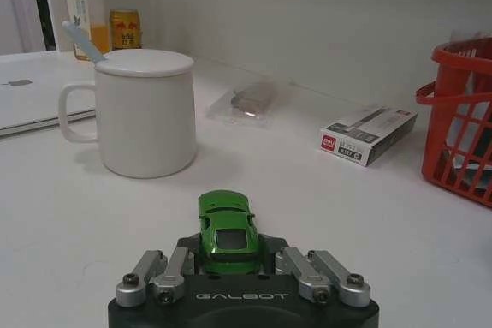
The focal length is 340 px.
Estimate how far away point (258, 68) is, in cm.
63.3
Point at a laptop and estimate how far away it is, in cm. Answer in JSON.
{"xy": [4, 98], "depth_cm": 43.5}
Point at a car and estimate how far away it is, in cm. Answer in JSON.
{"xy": [227, 230], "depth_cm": 20.1}
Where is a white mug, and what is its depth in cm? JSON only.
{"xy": [145, 115], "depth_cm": 27.2}
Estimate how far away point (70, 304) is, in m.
0.182
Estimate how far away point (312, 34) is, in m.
0.527
